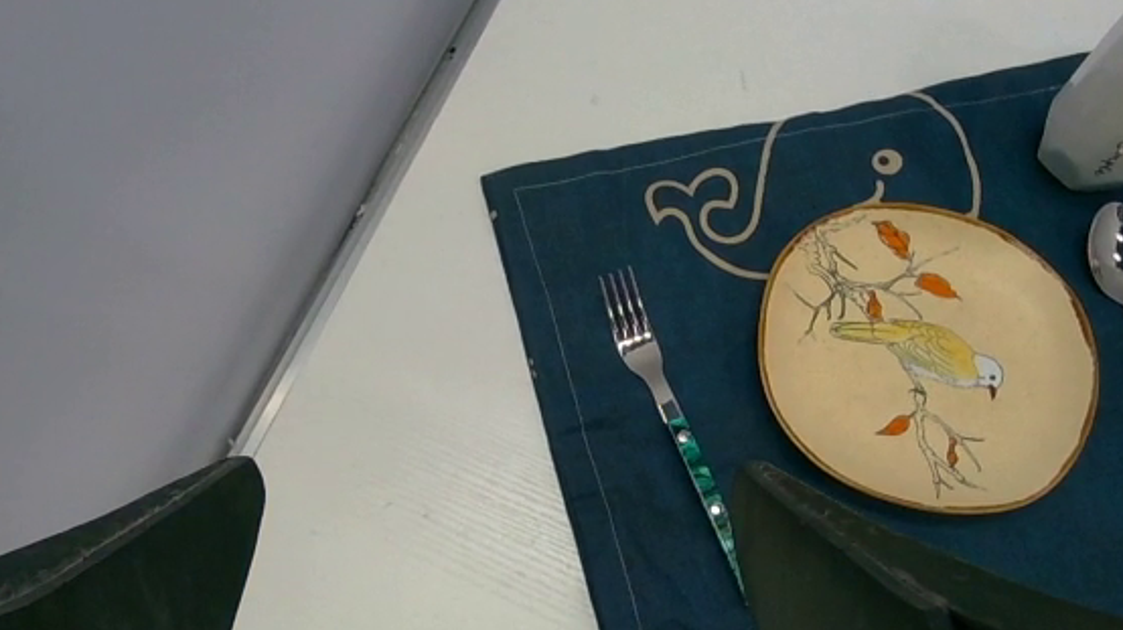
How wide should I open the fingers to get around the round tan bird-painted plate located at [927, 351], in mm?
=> 192 millimeters
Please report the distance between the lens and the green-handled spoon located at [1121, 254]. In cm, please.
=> 48.3 centimeters
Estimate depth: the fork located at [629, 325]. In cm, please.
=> 49.8 centimeters
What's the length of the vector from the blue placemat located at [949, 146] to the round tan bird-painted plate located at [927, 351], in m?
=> 0.159 meters
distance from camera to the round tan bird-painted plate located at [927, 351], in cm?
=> 47.8 centimeters
